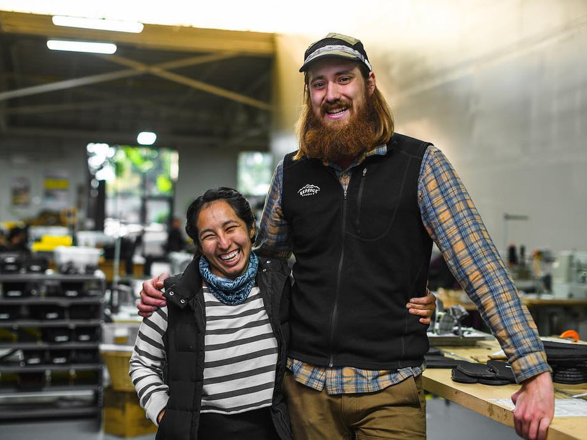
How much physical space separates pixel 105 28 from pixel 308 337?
8948mm

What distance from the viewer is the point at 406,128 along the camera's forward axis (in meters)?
7.54

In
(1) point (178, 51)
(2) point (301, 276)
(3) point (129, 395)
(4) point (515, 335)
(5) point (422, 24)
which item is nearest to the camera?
(4) point (515, 335)

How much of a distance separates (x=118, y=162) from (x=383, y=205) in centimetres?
1860

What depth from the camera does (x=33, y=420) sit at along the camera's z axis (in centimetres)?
505

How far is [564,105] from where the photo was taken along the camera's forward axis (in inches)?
199

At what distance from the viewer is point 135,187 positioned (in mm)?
19831

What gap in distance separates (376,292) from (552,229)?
4.20 metres

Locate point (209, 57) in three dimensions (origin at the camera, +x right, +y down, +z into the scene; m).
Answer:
(-1.56, -3.03, 12.10)

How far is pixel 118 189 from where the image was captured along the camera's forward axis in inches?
773

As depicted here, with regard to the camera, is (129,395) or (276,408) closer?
(276,408)

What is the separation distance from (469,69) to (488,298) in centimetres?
527

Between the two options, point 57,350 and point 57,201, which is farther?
point 57,201

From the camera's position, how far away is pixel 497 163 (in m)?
5.94

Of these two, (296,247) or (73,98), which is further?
(73,98)

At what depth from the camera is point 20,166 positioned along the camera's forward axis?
18.1 m

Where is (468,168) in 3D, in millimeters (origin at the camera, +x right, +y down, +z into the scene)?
(1723, -507, 6427)

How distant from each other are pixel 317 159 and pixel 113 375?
330cm

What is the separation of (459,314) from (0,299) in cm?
363

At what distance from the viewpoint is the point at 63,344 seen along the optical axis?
500cm

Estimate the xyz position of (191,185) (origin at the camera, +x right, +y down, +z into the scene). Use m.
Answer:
(-3.08, -1.03, 19.69)

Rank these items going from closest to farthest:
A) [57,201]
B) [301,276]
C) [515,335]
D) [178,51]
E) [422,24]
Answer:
[515,335]
[301,276]
[422,24]
[178,51]
[57,201]

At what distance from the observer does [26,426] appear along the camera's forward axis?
4903 mm
